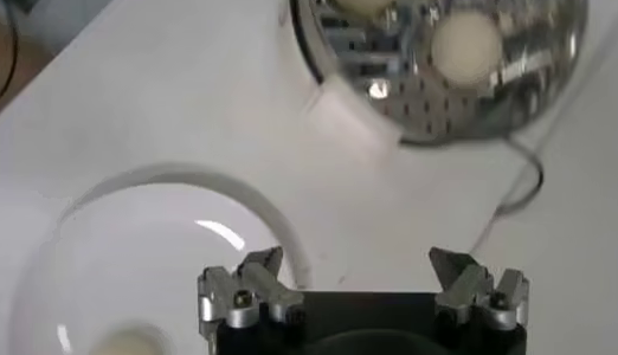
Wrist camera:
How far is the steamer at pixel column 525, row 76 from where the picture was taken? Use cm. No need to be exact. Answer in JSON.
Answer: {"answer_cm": 39}
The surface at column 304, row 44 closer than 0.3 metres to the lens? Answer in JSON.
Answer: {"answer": false}
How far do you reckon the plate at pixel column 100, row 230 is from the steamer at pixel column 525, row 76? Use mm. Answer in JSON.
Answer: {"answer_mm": 508}
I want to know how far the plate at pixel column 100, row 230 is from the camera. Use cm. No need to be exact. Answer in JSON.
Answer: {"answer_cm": 47}
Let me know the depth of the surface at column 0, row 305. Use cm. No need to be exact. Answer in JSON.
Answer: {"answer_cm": 47}
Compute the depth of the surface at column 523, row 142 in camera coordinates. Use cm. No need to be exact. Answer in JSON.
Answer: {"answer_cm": 61}
